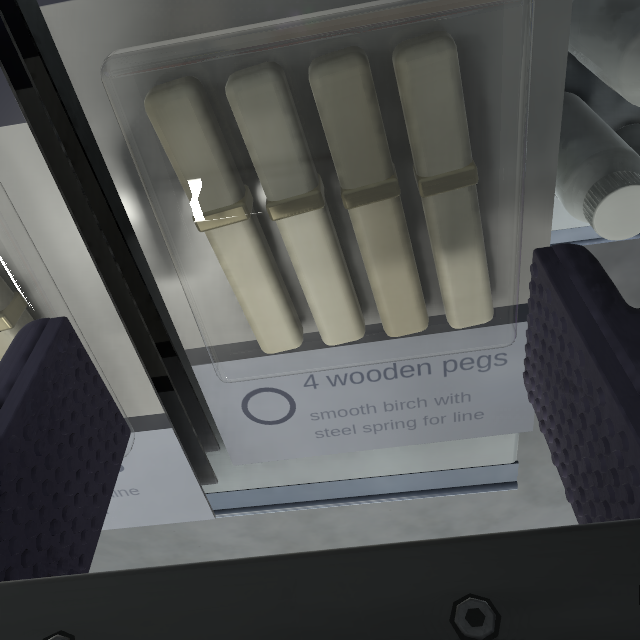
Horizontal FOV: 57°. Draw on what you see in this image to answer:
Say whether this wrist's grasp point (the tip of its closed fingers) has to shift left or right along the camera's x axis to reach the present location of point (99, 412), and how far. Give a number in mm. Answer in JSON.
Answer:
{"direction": "left", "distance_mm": 46}

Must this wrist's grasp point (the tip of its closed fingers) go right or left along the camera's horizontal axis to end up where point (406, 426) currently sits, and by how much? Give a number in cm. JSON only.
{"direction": "right", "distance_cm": 3.3}

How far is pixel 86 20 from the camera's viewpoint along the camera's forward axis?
0.404ft

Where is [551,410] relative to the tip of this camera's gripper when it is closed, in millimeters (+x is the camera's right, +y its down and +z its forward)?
(48, 11, -17)

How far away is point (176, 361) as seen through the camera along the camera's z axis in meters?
0.203

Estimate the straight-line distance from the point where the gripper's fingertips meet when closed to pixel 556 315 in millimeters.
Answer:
52

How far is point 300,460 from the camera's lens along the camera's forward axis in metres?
0.240

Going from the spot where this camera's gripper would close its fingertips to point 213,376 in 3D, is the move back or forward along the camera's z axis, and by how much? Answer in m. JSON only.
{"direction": "forward", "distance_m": 0.058}

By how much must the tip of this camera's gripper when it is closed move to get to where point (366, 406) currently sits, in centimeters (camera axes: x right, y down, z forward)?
(1.8, 2.2, 6.8)

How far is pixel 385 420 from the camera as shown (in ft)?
0.668

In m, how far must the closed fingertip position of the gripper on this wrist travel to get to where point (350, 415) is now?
0.076

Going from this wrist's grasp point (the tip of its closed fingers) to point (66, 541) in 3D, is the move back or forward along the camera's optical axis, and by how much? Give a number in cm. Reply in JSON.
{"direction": "back", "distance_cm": 2.0}

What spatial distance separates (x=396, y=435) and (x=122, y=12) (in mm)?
151

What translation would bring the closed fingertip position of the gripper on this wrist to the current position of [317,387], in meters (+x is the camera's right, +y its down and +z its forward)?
(0.002, 0.015, 0.062)

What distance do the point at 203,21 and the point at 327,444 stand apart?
14.1 cm

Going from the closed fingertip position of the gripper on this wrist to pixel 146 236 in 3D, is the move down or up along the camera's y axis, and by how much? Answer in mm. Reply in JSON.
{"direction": "up", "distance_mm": 29}

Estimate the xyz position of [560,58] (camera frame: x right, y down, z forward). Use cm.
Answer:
(5.2, -5.7, 12.9)

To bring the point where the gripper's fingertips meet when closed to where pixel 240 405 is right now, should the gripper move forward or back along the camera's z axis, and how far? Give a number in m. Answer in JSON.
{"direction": "forward", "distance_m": 0.067}

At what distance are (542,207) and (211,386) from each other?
0.112 metres

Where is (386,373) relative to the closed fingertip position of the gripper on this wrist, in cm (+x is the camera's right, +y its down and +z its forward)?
(2.4, 1.0, 5.8)
